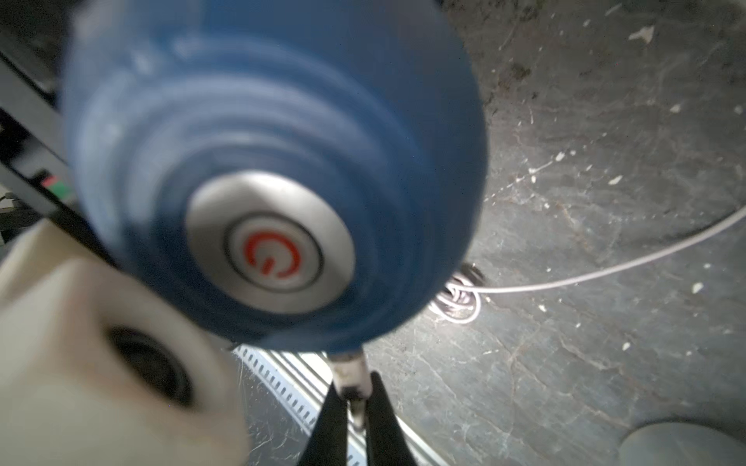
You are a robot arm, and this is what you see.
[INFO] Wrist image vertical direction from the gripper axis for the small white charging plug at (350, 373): Up.
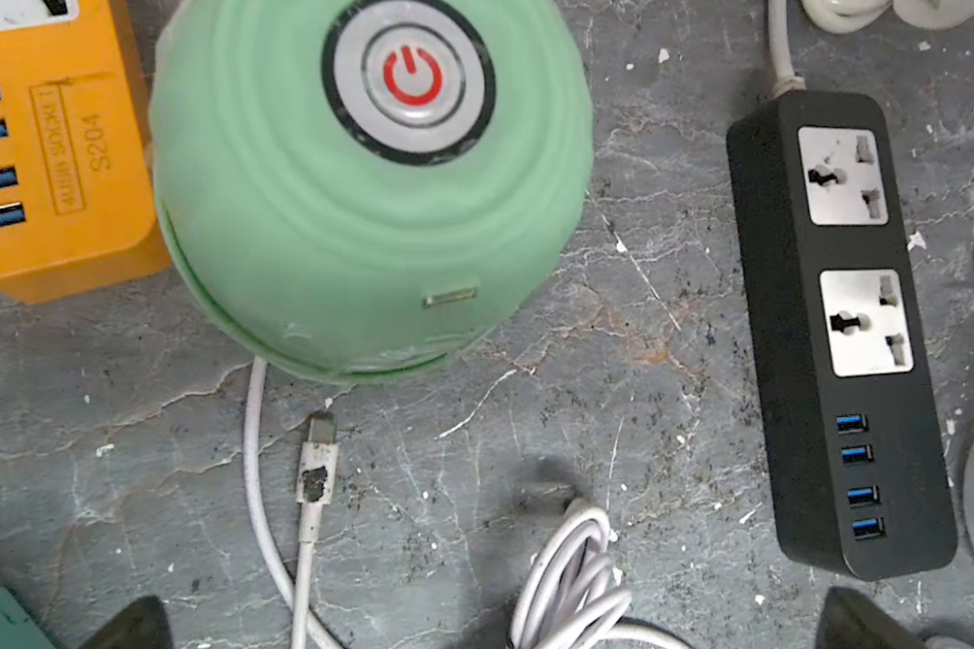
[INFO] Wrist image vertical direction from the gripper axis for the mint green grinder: Up.
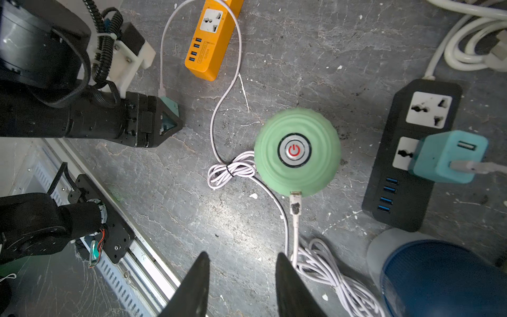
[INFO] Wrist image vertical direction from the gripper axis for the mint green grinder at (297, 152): Up.
